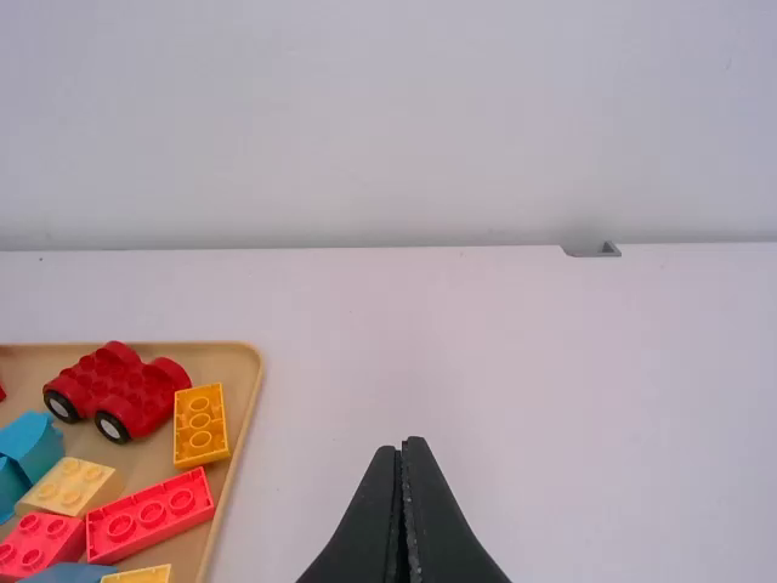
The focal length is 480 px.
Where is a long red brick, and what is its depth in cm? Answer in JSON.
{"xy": [151, 515], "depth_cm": 26.7}
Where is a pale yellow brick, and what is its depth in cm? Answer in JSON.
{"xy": [69, 485], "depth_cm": 27.4}
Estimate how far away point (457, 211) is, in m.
0.579
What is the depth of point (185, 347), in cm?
40.0
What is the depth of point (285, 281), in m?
0.505
